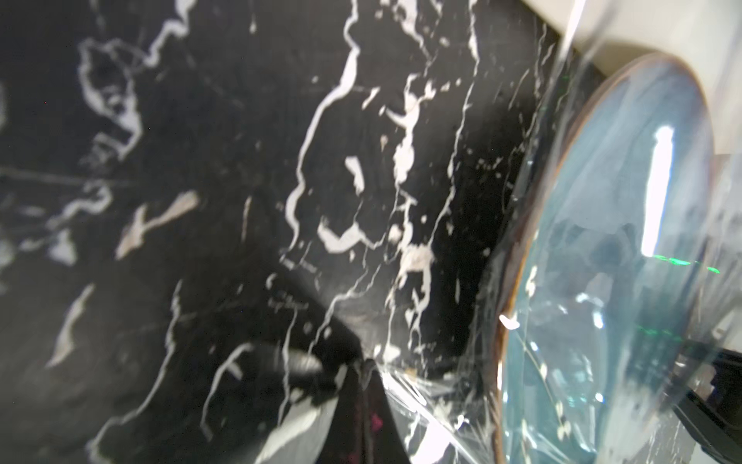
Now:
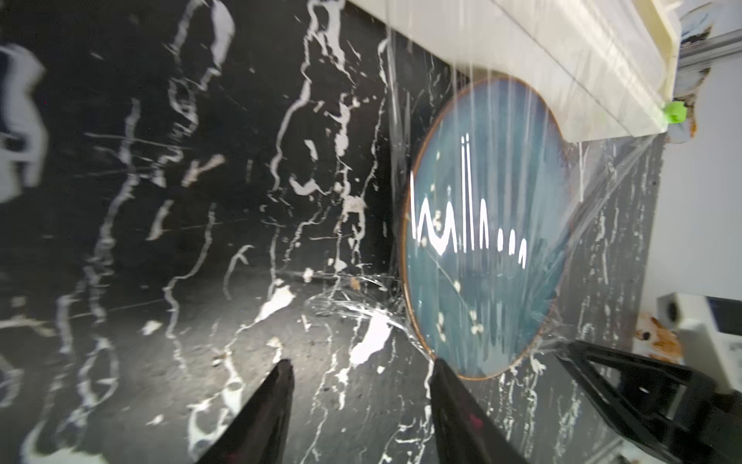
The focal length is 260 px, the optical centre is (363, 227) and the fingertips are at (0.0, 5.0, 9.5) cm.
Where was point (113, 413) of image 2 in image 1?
out of view
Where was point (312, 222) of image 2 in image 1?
[351, 295]
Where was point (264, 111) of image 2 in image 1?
[275, 108]
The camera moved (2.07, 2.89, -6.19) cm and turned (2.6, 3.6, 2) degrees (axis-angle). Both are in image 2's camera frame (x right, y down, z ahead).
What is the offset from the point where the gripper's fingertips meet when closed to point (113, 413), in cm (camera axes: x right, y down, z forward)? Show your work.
In image 1: out of view, so can't triangulate
Depth by eye ≈ 11.3 cm
Right of the camera ≈ -10.9 cm
Down from the camera ≈ 7.6 cm
Offset = (right, down, depth) - fingertips = (-10.9, 7.6, 11.3) - (0.0, 5.0, 9.5) = (-10.9, 2.6, 1.8) cm
Would closing now pinch that exact spot? no
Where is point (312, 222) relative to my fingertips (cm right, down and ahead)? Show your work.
In image 1: (351, 295)
Lens distortion: small
With the camera's turn undone = (351, 295) rotated by (-2.6, -3.6, -2) degrees = (337, 309)
Parallax in y = 309 - 222 = 87 px
Pixels from centre = 309 - 227 = 82 px
Depth = (focal length * move down - pixels from centre * move ahead) / parallax = (260 * 2.89 - 82 * (-6.19)) / 87 = (751.4 - (-507.58)) / 87 = 1258.98 / 87 = 14.5 cm
Right of the camera = (x - centre x) * depth / focal length = (312 - 363) * 14.5 / 260 = -2.8 cm
Down from the camera = (y - centre y) * depth / focal length = (222 - 227) * 14.5 / 260 = -0.3 cm
Offset = (right, down, depth) - fingertips = (-2.8, -0.3, 14.5) - (0.0, 5.0, 9.5) = (-2.8, -5.3, 5.0) cm
Would closing now pinch that exact spot? no
